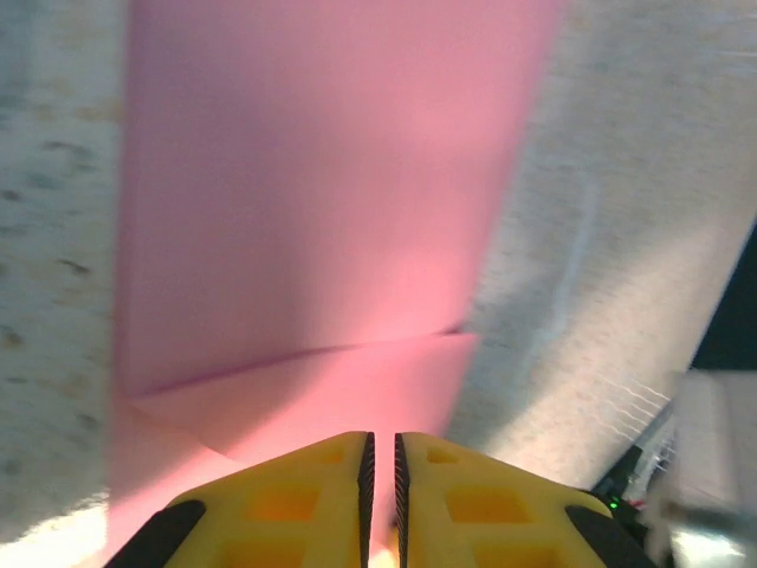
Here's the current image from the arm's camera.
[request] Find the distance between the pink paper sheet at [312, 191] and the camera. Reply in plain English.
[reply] Estimated at 9 centimeters.
